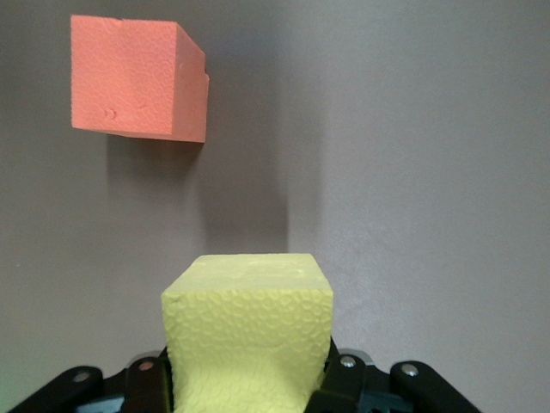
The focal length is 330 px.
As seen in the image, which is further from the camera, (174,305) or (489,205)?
(489,205)

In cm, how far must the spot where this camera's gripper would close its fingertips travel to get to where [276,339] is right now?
5.8

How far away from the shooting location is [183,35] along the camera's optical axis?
0.599 feet

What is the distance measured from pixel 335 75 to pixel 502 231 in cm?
16.2

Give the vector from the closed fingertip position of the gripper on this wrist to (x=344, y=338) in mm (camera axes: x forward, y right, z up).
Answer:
(90, 62, -40)

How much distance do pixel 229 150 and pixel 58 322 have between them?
0.649ft

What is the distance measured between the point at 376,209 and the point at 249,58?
139mm

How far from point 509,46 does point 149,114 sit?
233 mm

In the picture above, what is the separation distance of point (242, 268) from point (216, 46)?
0.169 metres

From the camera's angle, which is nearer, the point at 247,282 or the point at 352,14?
the point at 247,282

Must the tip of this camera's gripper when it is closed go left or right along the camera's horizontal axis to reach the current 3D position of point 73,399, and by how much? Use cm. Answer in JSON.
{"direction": "left", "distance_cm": 4.9}

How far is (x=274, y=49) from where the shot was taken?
229 mm

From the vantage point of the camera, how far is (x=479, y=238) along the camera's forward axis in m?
0.237

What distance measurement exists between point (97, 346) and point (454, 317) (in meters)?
0.281

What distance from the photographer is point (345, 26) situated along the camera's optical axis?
224mm

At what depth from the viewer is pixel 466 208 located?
0.235 metres

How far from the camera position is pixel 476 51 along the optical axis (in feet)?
0.724

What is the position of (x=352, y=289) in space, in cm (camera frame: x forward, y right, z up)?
(24.8, 5.7, -6.1)

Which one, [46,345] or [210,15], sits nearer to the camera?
[210,15]

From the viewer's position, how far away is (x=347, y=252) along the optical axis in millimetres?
245

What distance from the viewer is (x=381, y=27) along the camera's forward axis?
22.2 centimetres

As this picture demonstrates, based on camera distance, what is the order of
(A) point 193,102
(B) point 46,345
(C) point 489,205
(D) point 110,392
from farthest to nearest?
1. (B) point 46,345
2. (C) point 489,205
3. (A) point 193,102
4. (D) point 110,392

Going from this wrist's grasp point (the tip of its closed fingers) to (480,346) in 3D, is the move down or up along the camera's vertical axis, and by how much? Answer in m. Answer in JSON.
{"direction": "down", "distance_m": 0.045}

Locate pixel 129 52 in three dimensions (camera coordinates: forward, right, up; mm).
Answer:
(175, -78, 83)

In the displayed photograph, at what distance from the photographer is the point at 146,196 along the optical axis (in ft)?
0.814

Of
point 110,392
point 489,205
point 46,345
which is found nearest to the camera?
point 110,392

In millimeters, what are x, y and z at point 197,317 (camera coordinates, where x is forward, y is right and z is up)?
(107, -26, -36)
